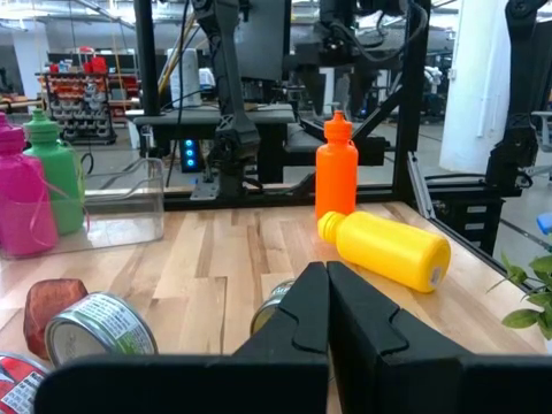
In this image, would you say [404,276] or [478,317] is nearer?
[478,317]

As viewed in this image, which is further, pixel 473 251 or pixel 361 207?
pixel 361 207

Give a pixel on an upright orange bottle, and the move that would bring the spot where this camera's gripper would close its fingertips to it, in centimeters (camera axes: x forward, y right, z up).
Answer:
[337, 167], offset (51.5, 8.9, 8.7)

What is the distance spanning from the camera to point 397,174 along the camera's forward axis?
0.79 meters

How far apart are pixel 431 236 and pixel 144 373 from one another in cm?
44.2

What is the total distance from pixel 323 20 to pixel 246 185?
367 millimetres

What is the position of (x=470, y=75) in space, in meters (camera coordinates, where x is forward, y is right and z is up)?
(3.384, 1.819, 1.230)

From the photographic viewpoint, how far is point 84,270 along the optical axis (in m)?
0.52

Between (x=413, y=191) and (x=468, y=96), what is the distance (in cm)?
322.8

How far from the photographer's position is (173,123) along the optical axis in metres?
0.99

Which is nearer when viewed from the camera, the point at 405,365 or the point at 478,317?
the point at 405,365

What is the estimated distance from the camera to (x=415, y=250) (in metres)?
0.42

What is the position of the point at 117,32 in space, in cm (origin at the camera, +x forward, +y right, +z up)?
(404.1, -168.5, 186.0)

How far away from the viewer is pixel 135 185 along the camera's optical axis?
23.64 inches

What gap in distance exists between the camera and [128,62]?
4036 millimetres

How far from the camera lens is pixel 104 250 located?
584mm

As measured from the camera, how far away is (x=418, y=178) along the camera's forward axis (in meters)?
0.75

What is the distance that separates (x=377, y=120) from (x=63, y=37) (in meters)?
4.34
